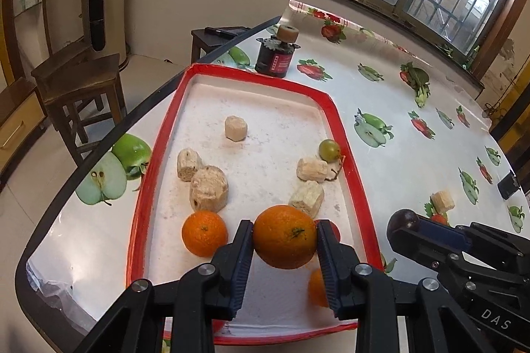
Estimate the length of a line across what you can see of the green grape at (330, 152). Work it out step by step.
Actual size ≈ 2.7 cm
Endpoints: (330, 139), (330, 162)
Size in the image = 162 - 139 = 23 px
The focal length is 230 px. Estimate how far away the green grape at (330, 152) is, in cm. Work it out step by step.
Depth = focal length × actual size / size in the image = 230 × 2.7 / 23 = 27.0 cm
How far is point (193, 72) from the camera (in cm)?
26.5
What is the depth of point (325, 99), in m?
0.323
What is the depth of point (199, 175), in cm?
18.0
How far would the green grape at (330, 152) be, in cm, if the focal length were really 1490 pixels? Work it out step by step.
Depth = focal length × actual size / size in the image = 1490 × 2.7 / 23 = 174.9 cm
